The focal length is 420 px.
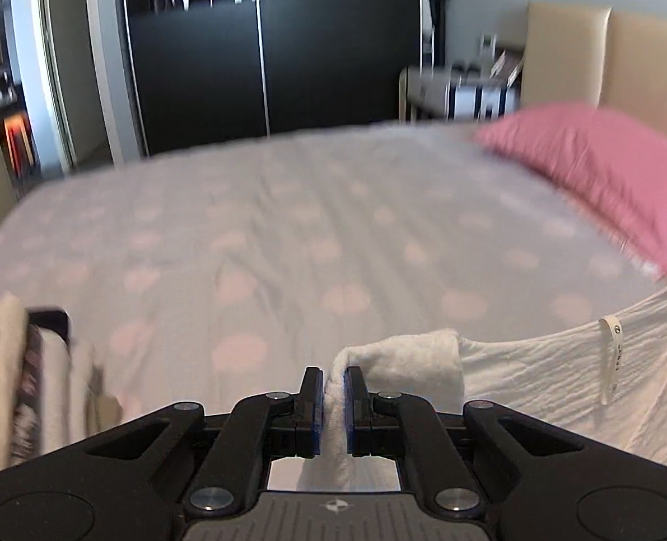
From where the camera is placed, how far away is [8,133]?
8.912ft

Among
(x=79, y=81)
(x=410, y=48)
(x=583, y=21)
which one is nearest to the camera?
(x=583, y=21)

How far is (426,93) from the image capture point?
1770 millimetres

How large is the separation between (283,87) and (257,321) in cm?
188.0

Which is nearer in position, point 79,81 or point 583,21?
point 583,21

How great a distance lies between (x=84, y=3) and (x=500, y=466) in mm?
4335

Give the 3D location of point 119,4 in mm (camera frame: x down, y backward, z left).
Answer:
(-1373, -1619, 1107)

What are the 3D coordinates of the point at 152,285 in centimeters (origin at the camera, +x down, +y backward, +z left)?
(2.4, -66.2, 30.8)

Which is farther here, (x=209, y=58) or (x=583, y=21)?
(x=209, y=58)

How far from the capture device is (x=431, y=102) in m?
1.74

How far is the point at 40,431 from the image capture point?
28.5 centimetres

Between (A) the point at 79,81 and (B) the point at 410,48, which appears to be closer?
(B) the point at 410,48

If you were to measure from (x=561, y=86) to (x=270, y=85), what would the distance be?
147.7 centimetres

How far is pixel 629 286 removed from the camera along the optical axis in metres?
0.61

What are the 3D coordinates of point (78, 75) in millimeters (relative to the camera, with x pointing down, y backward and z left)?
(-1721, -2885, 2247)

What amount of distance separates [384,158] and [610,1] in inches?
41.71

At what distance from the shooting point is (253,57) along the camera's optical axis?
1988 millimetres

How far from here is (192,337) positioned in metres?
0.55

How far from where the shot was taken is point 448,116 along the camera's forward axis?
1.62 m

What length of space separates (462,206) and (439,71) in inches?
49.87

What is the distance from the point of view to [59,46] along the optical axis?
253.1 centimetres

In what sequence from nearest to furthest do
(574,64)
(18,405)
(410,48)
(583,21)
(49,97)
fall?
1. (18,405)
2. (583,21)
3. (574,64)
4. (410,48)
5. (49,97)

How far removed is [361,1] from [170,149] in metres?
1.34
